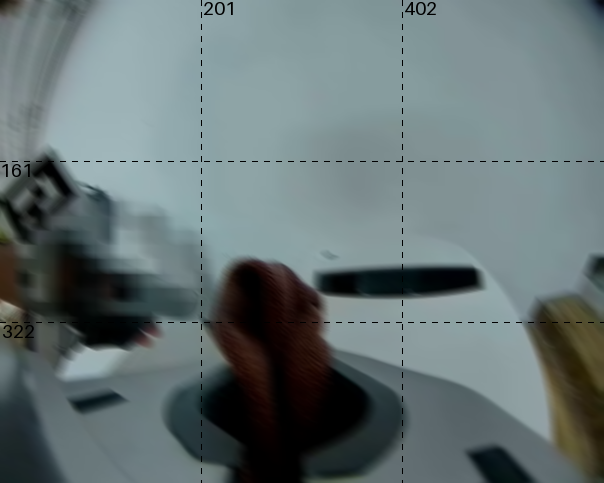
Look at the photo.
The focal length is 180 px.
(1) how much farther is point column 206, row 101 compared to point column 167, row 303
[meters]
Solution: 0.298 m
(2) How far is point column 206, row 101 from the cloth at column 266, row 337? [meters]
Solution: 0.637 m
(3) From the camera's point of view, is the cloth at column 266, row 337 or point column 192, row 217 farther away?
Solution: point column 192, row 217
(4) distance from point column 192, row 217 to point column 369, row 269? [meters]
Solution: 0.624 m
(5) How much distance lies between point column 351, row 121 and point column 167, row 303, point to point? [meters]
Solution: 0.487 m
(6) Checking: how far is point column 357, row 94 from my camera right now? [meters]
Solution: 0.349 m
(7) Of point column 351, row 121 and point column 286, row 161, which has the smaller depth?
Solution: point column 351, row 121
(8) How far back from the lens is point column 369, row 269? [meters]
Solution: 0.297 m
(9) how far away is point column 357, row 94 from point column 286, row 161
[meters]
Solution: 0.243 m
